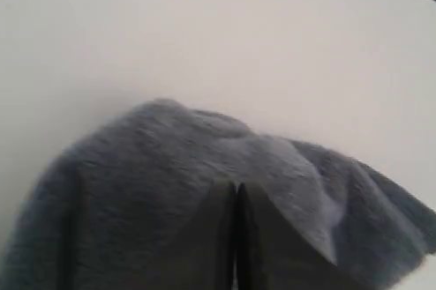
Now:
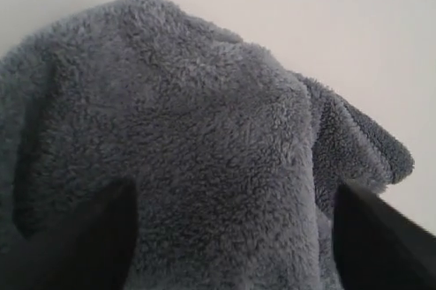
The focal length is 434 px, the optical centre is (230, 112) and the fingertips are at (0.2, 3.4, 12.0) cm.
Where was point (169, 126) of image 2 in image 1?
[189, 227]
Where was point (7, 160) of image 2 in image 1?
[49, 277]
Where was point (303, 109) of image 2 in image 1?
[315, 195]
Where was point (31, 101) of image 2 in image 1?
[63, 219]
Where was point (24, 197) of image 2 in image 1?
out of view
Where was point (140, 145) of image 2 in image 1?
[162, 249]
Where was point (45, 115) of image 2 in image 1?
[76, 229]
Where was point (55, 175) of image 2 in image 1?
[88, 286]
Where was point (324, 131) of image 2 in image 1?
[351, 203]
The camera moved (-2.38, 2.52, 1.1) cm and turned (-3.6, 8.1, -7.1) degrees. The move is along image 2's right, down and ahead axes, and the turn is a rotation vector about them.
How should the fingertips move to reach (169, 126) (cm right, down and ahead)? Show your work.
Match in image 1: (189, 227)
Lens distortion: small
Without the rotation = (189, 227) rotated by (3.6, -8.1, 7.1) degrees = (114, 191)
Parallax in y = 191 - 126 = 65 px
Pixels from centre = 191 - 112 = 79 px
Depth = (focal length · move down - pixels from centre · move ahead) / parallax = (434 · 2.52 - 79 · 1.1) / 65 = (1093.68 - 86.9) / 65 = 1006.78 / 65 = 15.5 cm
Right of the camera = (x - centre x) · depth / focal length = (169 - 230) · 15.5 / 434 = -2.2 cm
Down from the camera = (y - centre y) · depth / focal length = (126 - 112) · 15.5 / 434 = 0.5 cm
Offset = (right, down, depth) - fingertips = (-2.2, 0.5, 15.5) - (0.2, 3.4, 12.0) = (-2.4, -2.9, 3.5) cm
Would closing now pinch that exact spot? no
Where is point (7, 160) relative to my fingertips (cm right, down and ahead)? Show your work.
Match in image 1: (49, 277)
Lens distortion: small
Without the rotation = (49, 277) rotated by (3.6, -8.1, 7.1) degrees = (-42, 229)
Parallax in y = 229 - 160 = 69 px
Pixels from centre = 229 - 112 = 117 px
Depth = (focal length · move down - pixels from centre · move ahead) / parallax = (434 · 2.52 - 117 · 1.1) / 69 = (1093.68 - 128.7) / 69 = 964.98 / 69 = 14.0 cm
Right of the camera = (x - centre x) · depth / focal length = (7 - 230) · 14.0 / 434 = -7.2 cm
Down from the camera = (y - centre y) · depth / focal length = (160 - 112) · 14.0 / 434 = 1.5 cm
Offset = (right, down, depth) - fingertips = (-7.2, 1.5, 14.0) - (0.2, 3.4, 12.0) = (-7.4, -1.9, 2.0) cm
Would closing now pinch that exact spot? no
